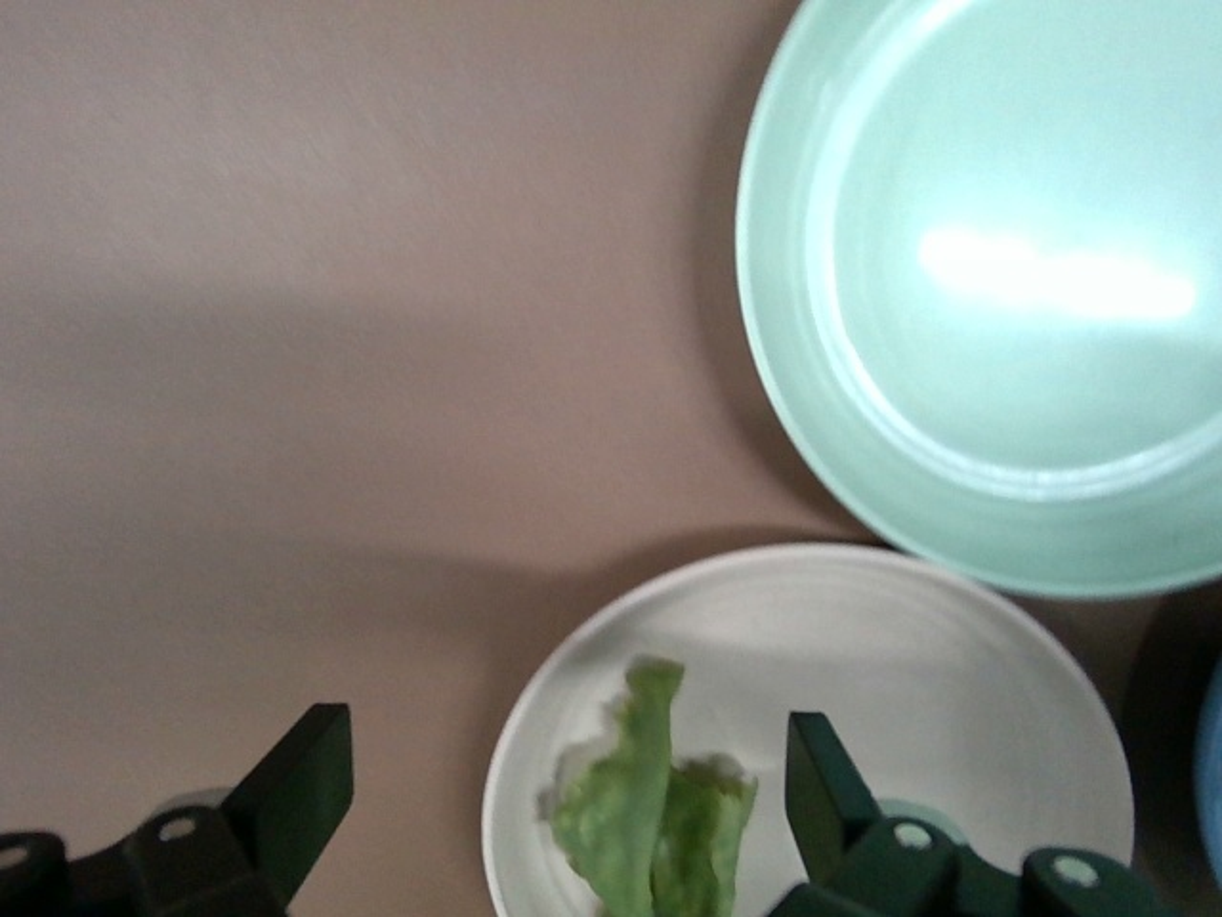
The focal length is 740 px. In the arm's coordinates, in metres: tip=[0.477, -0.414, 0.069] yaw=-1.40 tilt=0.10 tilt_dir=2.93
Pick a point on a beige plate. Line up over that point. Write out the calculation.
Beige plate: pixel (917, 671)
Where the gripper would land: (588, 646)
Error right in the image ≈ 0.102 m
Error up in the image ≈ -0.016 m
Image right, in the arm's axes = (cos(yaw), sin(yaw)) = (cos(-1.40), sin(-1.40)) = (0.170, -0.985)
Image up, in the arm's axes = (-sin(yaw), cos(yaw)) = (0.985, 0.170)
Move = error right × image right + error up × image up = 0.102 × (0.170, -0.985) + (-0.016) × (0.985, 0.170) = (0.002, -0.103) m
Goal = tip + move = (0.477, -0.414) + (0.002, -0.103) = (0.479, -0.517) m
Distance to move = √(0.002² + (-0.103)²) = 0.103 m
Lined up before the move (within 0.02 m)? 0.103 ≥ 0.02, so no
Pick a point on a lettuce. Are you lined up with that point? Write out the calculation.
Lettuce: pixel (650, 812)
Where the gripper would land: (588, 646)
Error right in the image ≈ 0.018 m
Error up in the image ≈ -0.051 m
Image right, in the arm's axes = (cos(yaw), sin(yaw)) = (cos(-1.40), sin(-1.40)) = (0.170, -0.985)
Image up, in the arm's axes = (-sin(yaw), cos(yaw)) = (0.985, 0.170)
Move = error right × image right + error up × image up = 0.018 × (0.170, -0.985) + (-0.051) × (0.985, 0.170) = (-0.047, -0.026) m
Goal = tip + move = (0.477, -0.414) + (-0.047, -0.026) = (0.430, -0.440) m
Distance to move = √((-0.047)² + (-0.026)²) = 0.054 m
Lined up (within 0.02 m)? 0.054 ≥ 0.02, so no
